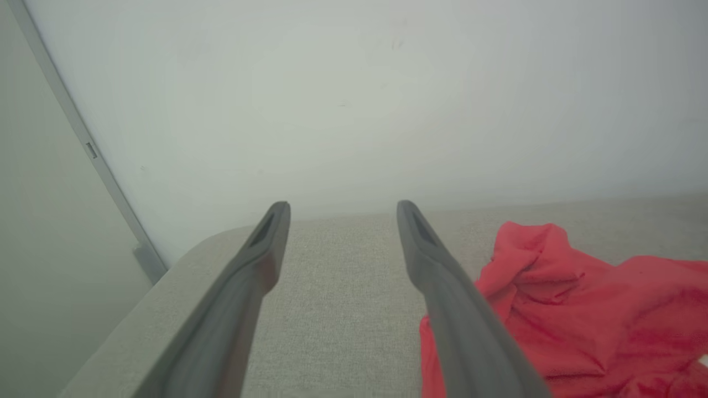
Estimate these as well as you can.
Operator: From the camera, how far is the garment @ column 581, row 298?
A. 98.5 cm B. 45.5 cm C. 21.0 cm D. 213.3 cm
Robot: C
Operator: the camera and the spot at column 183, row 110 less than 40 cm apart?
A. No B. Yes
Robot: A
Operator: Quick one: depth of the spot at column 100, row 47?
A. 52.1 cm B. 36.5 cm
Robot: A
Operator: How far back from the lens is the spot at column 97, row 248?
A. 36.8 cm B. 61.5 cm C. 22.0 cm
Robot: B
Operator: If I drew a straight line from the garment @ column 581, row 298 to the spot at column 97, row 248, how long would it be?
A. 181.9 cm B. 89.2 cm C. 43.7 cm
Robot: B
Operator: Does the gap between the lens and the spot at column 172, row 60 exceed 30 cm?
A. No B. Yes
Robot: B
